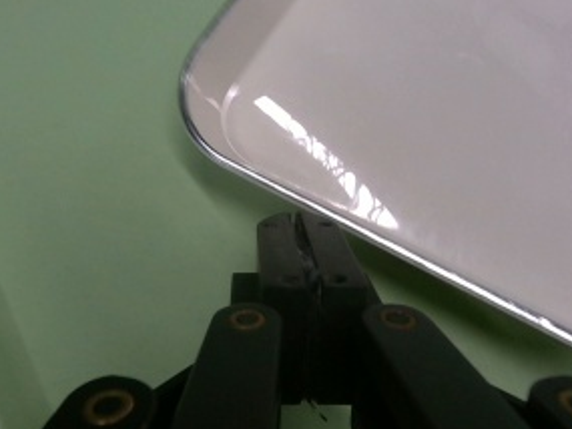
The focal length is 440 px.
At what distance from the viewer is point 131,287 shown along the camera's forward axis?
130 mm

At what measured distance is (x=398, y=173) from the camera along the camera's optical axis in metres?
0.134

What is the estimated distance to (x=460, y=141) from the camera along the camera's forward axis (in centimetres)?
13.5

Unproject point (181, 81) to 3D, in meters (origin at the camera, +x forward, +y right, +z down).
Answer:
(0.155, -0.038, -0.048)

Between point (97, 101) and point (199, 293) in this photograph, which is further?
point (97, 101)

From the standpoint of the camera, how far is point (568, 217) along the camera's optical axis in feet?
0.405

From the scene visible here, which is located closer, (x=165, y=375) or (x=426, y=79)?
(x=165, y=375)

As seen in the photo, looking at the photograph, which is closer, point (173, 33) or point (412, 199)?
point (412, 199)

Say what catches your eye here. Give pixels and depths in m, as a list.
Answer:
- dish [482,125]: 0.136 m

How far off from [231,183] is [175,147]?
25 mm

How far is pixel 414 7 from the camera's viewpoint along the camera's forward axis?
0.154 metres

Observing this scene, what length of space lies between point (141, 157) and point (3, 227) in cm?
5.3

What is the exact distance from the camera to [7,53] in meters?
0.170

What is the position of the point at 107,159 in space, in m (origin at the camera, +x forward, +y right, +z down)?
(0.147, -0.062, -0.019)

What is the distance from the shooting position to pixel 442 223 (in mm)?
127

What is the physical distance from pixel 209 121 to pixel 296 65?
36 millimetres

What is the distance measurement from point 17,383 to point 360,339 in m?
0.105

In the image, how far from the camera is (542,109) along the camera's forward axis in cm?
13.5
